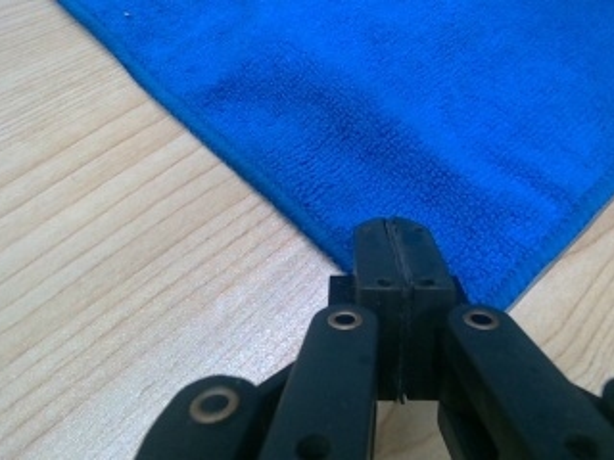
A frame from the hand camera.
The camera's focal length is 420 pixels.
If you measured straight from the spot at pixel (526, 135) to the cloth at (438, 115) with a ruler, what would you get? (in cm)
2.9
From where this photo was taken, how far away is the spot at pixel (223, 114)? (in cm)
14.5
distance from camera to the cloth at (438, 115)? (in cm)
13.7
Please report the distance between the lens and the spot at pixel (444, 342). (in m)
0.072
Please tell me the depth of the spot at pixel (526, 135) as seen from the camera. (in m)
0.130
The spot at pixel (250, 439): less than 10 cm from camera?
yes
